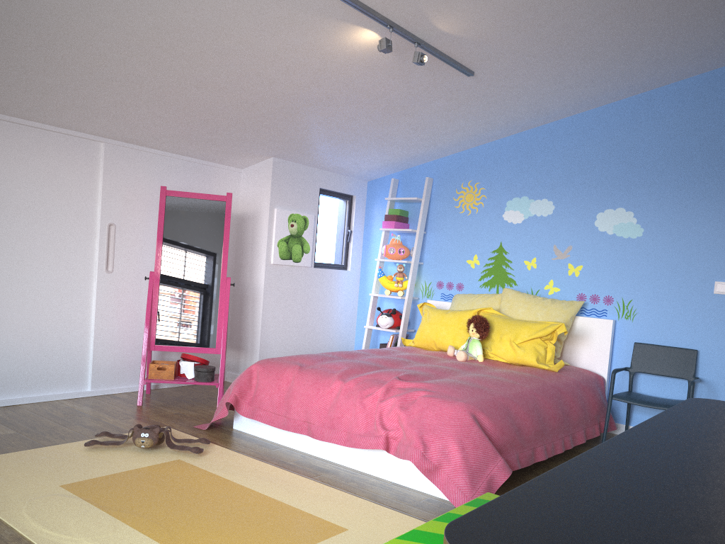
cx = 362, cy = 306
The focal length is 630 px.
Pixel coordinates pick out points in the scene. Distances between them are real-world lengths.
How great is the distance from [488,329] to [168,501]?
2424mm

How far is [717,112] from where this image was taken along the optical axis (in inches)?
161

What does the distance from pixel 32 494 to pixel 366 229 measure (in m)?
3.90

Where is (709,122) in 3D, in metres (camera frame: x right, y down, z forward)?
(2.27, -1.20, 4.11)

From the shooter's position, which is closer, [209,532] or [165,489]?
[209,532]

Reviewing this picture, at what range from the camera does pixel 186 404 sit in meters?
4.30

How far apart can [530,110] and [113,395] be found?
3579mm

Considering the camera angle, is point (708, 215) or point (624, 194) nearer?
point (708, 215)

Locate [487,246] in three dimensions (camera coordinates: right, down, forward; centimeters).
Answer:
(102, -49, 510)

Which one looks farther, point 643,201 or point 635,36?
point 643,201

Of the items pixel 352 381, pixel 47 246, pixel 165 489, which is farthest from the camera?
pixel 47 246

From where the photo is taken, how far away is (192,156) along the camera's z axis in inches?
187

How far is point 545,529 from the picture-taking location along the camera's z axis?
26.7 inches

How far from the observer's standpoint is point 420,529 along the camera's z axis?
58.2 inches

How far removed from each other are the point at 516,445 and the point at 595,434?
1147mm

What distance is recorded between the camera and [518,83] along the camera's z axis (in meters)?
4.00

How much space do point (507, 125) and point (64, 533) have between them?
3.96m

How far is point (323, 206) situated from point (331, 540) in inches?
143

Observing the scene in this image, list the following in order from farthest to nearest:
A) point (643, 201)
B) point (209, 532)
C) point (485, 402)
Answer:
point (643, 201) > point (485, 402) > point (209, 532)

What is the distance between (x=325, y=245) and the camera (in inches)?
220

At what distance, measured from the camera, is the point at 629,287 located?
14.5 feet

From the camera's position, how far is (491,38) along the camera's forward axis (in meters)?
3.38

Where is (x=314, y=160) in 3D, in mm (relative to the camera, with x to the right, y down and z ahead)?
(-395, -1189, 5106)
